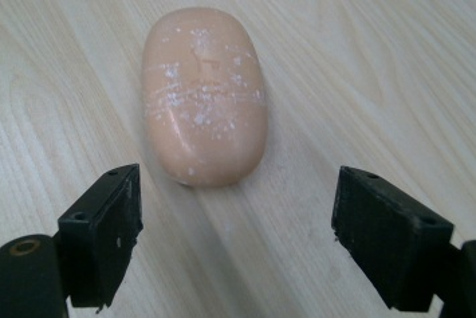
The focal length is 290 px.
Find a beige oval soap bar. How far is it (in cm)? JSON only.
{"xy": [201, 77], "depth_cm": 13.0}
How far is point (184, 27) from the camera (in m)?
0.138
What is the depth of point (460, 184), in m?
0.156
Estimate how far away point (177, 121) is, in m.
0.126
